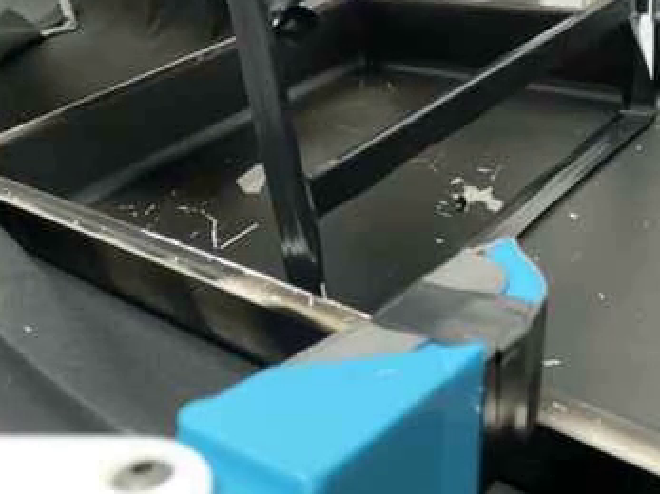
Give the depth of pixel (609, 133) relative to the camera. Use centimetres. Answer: 39.1
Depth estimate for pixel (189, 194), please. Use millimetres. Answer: 425
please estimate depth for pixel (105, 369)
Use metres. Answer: 0.288
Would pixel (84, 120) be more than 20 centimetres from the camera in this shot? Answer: Yes.
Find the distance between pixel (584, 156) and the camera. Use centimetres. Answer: 37.7
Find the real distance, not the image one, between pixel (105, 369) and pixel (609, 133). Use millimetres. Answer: 247
